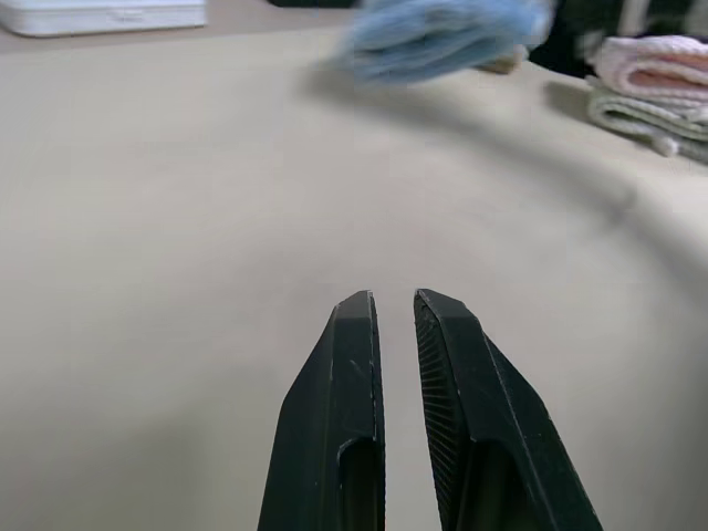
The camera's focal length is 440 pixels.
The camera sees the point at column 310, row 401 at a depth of 6.4 cm.
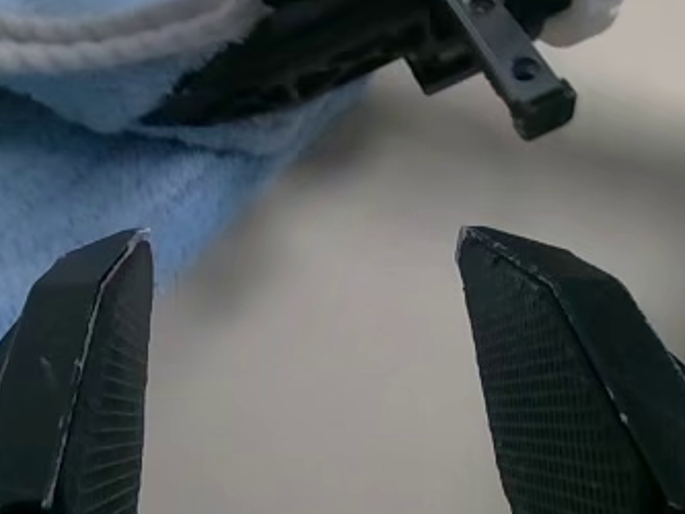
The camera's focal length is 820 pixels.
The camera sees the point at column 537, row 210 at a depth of 25.6 cm.
